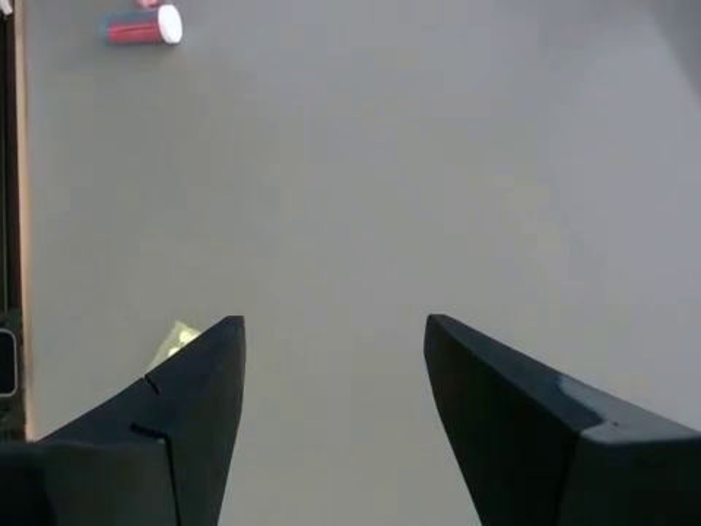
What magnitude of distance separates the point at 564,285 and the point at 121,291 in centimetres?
27.9

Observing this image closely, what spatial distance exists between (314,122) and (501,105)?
125 millimetres

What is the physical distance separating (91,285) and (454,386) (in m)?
0.291

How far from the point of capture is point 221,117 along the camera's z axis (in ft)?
1.105

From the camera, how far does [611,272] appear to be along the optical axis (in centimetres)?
29.1

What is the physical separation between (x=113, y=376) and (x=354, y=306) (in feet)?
0.532

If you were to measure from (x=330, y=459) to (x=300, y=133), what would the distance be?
21.2 cm

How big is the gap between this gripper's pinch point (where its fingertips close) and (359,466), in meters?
0.185

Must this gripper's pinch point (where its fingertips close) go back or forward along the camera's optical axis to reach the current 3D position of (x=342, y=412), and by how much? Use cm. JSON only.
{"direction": "forward", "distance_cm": 16.7}

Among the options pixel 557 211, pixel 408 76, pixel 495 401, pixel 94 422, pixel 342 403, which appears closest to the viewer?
pixel 94 422

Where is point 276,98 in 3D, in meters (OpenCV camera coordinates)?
(-0.054, -0.119, 0.338)

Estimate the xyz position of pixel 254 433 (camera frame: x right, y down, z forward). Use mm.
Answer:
(-57, 101, 276)

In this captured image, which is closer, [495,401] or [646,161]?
[495,401]

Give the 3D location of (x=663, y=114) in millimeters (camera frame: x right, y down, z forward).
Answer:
(194, -92, 316)

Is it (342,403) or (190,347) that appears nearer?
(190,347)

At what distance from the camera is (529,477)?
0.074 m

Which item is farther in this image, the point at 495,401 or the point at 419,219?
the point at 419,219

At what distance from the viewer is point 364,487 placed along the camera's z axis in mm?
265

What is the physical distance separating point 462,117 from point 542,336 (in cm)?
14.9

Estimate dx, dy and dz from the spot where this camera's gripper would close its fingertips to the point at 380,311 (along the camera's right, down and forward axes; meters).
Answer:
(0.019, 0.011, 0.182)

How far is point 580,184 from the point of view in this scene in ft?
1.006

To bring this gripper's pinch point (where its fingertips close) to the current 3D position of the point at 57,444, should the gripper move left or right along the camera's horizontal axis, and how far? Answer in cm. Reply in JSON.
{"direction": "left", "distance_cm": 2.0}

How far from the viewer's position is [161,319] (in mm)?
299

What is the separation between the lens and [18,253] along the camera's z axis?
31.8cm

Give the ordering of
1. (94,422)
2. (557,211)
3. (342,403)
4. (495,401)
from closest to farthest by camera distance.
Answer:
(94,422), (495,401), (342,403), (557,211)

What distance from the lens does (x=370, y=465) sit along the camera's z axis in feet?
0.879

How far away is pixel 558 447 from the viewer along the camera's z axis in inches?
2.64
